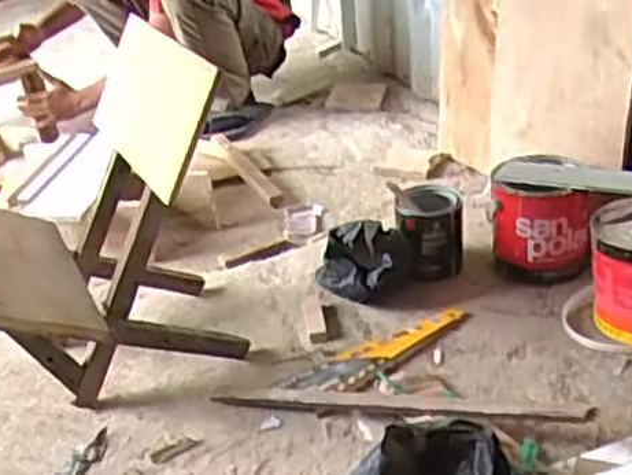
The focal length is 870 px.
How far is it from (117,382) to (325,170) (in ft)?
2.60

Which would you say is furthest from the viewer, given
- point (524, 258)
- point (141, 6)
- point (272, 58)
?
point (272, 58)

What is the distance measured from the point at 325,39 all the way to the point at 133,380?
155.5 cm

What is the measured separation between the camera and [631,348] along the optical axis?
3.878ft

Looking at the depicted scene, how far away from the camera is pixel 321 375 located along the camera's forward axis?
1.20 metres

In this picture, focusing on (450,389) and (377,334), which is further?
(377,334)

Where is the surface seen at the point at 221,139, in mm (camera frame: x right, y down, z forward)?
(-211, -219, 1954)

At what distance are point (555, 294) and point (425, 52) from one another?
0.97m

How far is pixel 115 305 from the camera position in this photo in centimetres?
116.8

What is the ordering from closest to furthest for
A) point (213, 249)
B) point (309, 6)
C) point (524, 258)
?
point (524, 258) < point (213, 249) < point (309, 6)

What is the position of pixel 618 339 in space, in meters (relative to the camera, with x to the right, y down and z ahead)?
(0.420, 0.142, 1.209)

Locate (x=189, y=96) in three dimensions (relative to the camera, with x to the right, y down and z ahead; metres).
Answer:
(-0.151, -0.168, 1.048)

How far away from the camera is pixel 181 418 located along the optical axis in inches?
45.80

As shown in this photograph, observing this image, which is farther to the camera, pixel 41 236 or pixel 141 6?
pixel 141 6

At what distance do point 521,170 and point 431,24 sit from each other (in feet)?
2.54

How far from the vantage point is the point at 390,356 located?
1.22 m

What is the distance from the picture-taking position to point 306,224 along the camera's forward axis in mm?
1684

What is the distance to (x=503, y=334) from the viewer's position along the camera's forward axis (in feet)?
4.07

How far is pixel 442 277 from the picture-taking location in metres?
1.37

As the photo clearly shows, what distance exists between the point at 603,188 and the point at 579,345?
234mm

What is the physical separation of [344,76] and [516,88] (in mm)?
969

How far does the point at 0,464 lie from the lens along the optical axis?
1120 mm

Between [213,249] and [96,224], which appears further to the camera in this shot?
[213,249]
